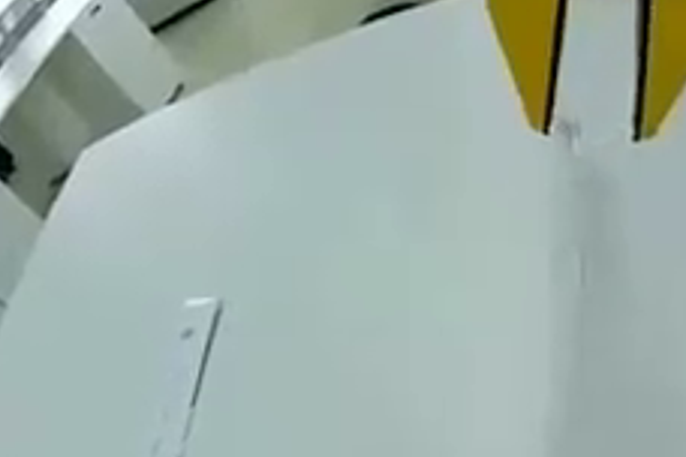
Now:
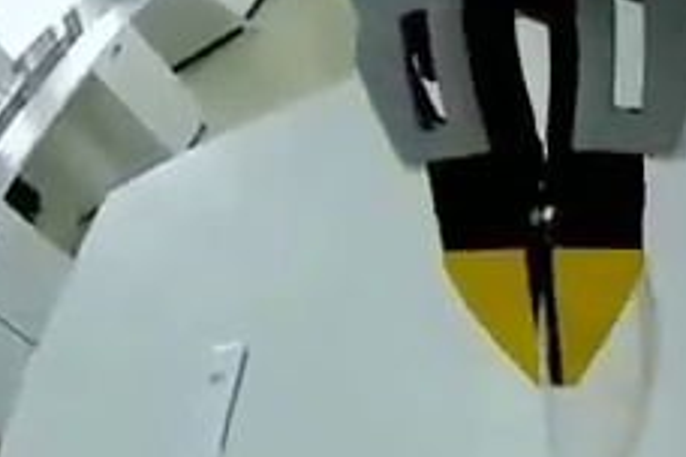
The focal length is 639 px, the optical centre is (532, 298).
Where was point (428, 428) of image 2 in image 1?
[404, 387]
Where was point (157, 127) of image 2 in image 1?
[133, 88]
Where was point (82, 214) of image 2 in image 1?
[55, 177]
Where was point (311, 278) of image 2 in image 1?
[287, 235]
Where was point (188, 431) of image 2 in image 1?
[159, 390]
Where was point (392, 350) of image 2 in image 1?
[368, 308]
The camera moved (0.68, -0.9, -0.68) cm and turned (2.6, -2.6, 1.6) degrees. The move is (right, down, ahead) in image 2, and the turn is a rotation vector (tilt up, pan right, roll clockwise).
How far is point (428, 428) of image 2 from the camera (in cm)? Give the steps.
Same point in image 1: (404, 387)
Lens distortion: small
Corrected for the turn = (404, 387) rotated by (-2.6, 2.6, -1.6) degrees = (436, 419)
Disparity in y = 419 - 428 = -9 px, too small to triangulate
Depth by eye ≈ 48.4 cm
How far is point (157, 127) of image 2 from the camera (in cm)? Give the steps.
Same point in image 1: (133, 88)
Lens distortion: too large to triangulate
Depth by eye ≈ 258.9 cm
